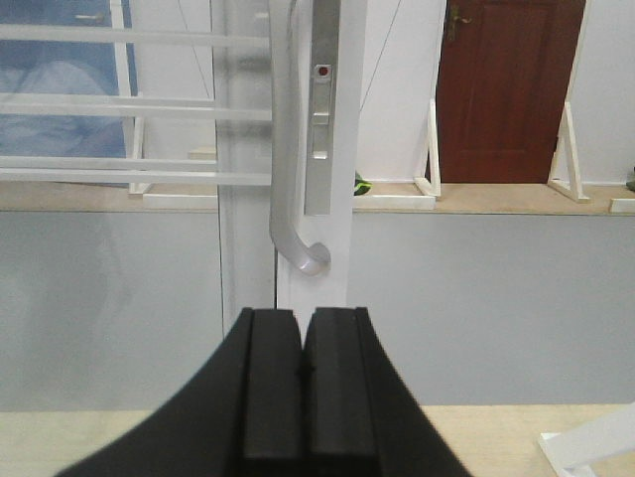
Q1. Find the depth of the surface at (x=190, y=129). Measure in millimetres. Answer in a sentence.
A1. The z-distance from the camera to the surface at (x=190, y=129) is 506 millimetres.

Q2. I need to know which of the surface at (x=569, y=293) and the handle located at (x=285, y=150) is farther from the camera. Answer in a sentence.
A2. Of the surface at (x=569, y=293) and the handle located at (x=285, y=150), the one with the larger depth is the surface at (x=569, y=293).

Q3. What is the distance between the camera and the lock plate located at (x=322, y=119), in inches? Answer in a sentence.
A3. Along the camera's viewing axis, the lock plate located at (x=322, y=119) is 19.5 inches out.

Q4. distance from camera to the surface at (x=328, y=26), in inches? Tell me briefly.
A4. The surface at (x=328, y=26) is at a depth of 17.8 inches.

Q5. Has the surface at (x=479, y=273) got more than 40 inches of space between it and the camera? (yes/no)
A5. yes

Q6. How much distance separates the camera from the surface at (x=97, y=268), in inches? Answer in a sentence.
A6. Along the camera's viewing axis, the surface at (x=97, y=268) is 22.4 inches out.

